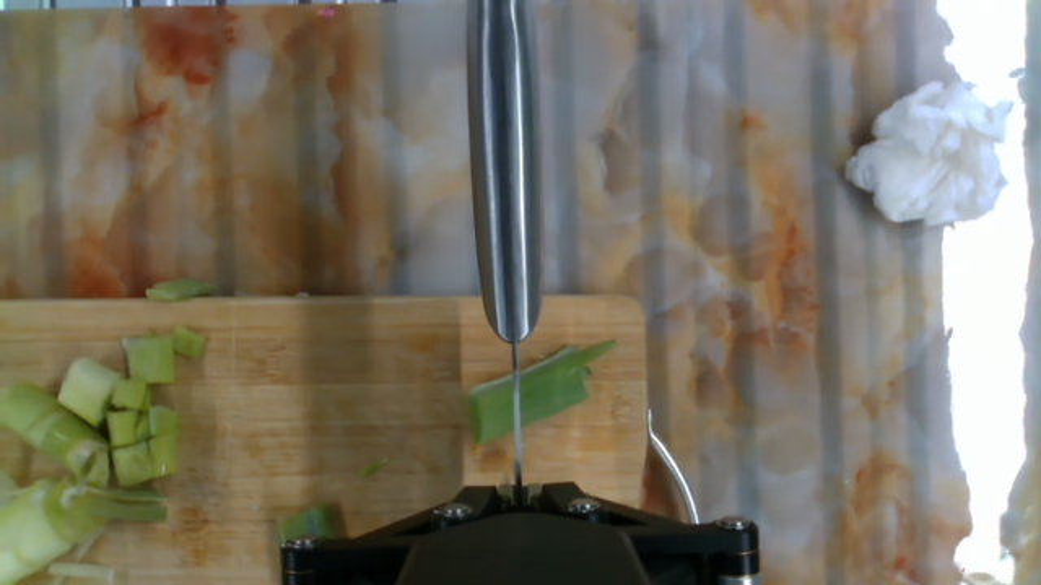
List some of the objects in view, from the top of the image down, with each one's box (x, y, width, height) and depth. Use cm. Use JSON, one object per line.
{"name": "crumpled white tissue", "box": [846, 81, 166, 145], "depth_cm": 32.1}
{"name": "green leek piece", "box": [146, 280, 69, 21], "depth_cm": 33.1}
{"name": "wooden cutting board", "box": [0, 296, 646, 289], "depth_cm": 33.0}
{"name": "green leek piece", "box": [172, 327, 36, 32], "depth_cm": 32.8}
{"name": "green leek piece", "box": [122, 336, 52, 48], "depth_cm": 32.4}
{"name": "green leek piece", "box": [468, 341, 147, 104], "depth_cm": 32.5}
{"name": "green leek piece", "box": [59, 358, 63, 69], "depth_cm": 31.3}
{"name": "green leek piece", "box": [112, 379, 36, 32], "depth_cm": 31.5}
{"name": "green leek piece", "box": [0, 384, 109, 102], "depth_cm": 31.0}
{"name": "green leek piece", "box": [148, 406, 31, 31], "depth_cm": 31.9}
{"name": "green leek piece", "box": [106, 411, 34, 36], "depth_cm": 31.3}
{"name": "green leek piece", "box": [148, 434, 31, 45], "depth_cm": 31.8}
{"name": "green leek piece", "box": [112, 444, 41, 44], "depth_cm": 31.3}
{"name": "green leek piece", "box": [0, 479, 166, 104], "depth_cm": 30.7}
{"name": "green leek piece", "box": [277, 505, 60, 39], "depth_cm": 32.9}

